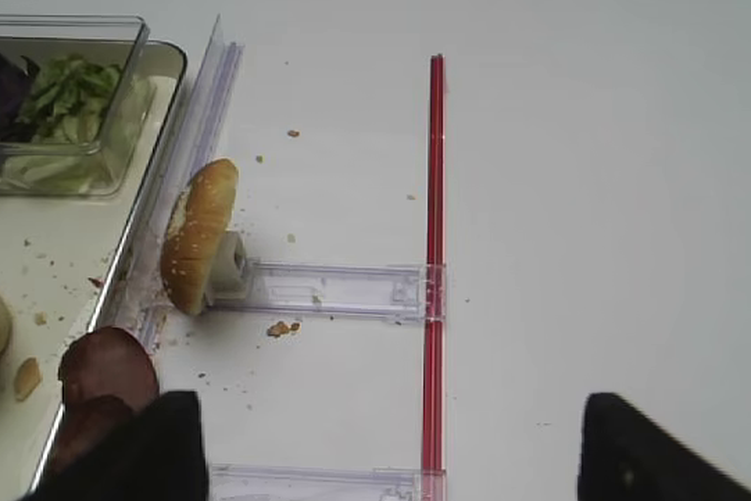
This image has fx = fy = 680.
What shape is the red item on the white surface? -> It is long, thin and straight, like a strip or rod.
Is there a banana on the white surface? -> No, there isn't.
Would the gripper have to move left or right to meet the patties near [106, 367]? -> left
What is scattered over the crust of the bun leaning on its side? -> The crust is dotted with small pale seeds.
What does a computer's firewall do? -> It monitors network traffic and blocks connections that its rules don't allow.
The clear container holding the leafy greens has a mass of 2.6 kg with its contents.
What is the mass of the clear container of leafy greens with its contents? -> 2.6 kg
